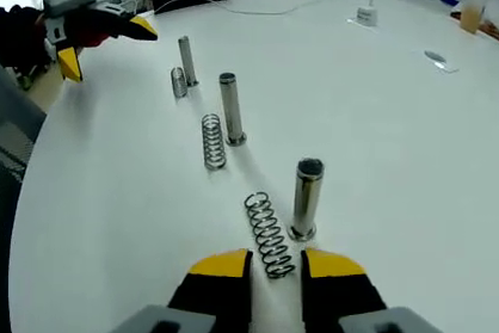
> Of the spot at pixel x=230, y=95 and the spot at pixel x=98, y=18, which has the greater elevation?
the spot at pixel x=98, y=18
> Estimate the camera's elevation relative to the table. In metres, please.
0.136 meters
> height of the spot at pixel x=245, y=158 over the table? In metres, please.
0.000 meters
